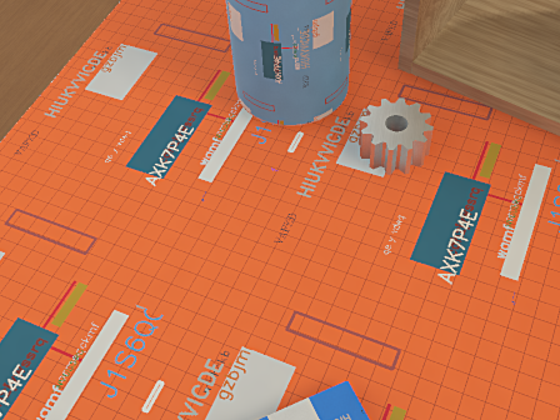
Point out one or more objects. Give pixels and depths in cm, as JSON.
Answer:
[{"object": "can", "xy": [288, 4], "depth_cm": 36.9}, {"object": "gear", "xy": [395, 135], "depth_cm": 40.7}]

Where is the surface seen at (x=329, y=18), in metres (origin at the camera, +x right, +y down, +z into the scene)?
(0.025, -0.095, 0.384)

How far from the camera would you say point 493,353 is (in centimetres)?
35.3

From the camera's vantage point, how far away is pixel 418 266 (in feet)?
1.252

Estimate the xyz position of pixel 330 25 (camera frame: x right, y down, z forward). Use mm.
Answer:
(25, -93, 389)

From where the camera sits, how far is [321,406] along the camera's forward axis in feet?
1.082

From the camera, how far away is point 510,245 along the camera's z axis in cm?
38.7

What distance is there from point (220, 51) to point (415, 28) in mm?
124

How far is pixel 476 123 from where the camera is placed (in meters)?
0.437

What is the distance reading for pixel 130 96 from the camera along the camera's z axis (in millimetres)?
463

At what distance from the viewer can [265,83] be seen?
1.358ft

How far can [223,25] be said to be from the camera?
49.9 centimetres
